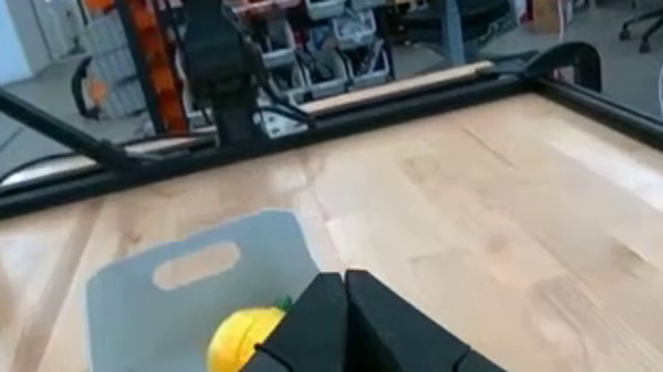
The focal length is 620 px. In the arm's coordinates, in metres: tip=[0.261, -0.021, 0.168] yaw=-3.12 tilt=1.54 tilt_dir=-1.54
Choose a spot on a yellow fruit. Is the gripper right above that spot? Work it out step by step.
Yellow fruit: at (250, 323)
Spot straight below the gripper: below the picture
Offset right in the picture ≈ -0.062 m
Offset up in the picture ≈ 0.217 m
Picture right, in the arm's axes = (cos(yaw), sin(yaw)) = (cos(-3.12), sin(-3.12)) = (-1.000, -0.022)
Picture up, in the arm's axes = (-sin(yaw), cos(yaw)) = (0.022, -1.000)
Move = offset right × picture right + offset up × picture up = -0.062 × (-1.000, -0.022) + 0.217 × (0.022, -1.000) = (0.067, -0.216) m
New position = tip + move = (0.261, -0.021) + (0.067, -0.216) = (0.328, -0.237) m
Length of the move = √(0.067² + (-0.216)²) = 0.226 m
Lined up (within 0.02 m)? 0.226 ≥ 0.02, so no
